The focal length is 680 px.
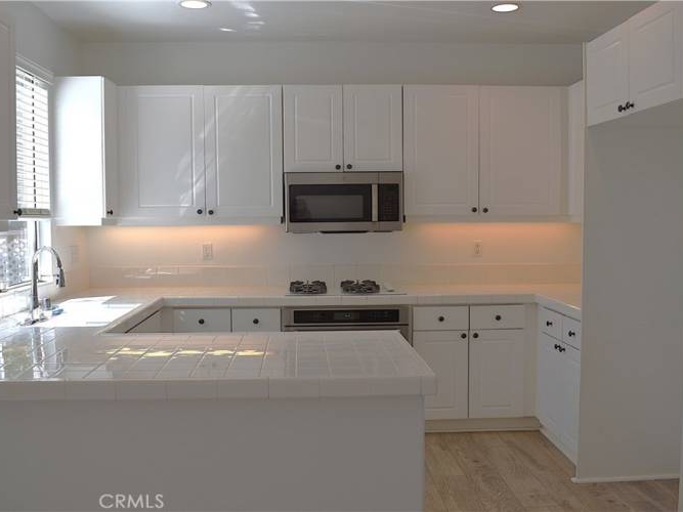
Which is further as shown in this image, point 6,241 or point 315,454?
point 6,241

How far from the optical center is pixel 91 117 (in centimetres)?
397

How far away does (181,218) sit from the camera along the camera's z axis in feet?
14.0

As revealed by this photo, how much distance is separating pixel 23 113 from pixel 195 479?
2.46m

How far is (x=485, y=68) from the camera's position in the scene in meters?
4.66

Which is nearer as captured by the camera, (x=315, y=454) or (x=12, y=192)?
(x=315, y=454)

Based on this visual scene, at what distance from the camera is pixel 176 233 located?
464 cm

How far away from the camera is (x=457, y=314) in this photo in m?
4.14

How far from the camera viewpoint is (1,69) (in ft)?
7.79

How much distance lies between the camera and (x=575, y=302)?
12.4 ft

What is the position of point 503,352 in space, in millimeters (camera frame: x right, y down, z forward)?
(995, 595, 4182)

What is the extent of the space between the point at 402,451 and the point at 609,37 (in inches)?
88.5

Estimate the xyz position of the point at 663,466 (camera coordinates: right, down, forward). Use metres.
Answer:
(1.67, 1.09, 3.55)

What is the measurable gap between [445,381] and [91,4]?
2999 mm

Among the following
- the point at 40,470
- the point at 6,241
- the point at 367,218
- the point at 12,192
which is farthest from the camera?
the point at 367,218

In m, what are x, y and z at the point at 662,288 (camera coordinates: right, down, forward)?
(1.64, 0.16, 3.49)

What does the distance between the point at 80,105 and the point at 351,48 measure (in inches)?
71.0

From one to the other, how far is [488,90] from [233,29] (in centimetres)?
166

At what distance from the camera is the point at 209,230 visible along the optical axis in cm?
466

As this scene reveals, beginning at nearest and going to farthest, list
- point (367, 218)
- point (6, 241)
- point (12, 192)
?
point (12, 192) → point (6, 241) → point (367, 218)

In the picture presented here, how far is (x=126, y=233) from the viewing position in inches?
182

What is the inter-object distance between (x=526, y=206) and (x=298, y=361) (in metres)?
2.64

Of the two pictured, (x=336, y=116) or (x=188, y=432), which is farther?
(x=336, y=116)
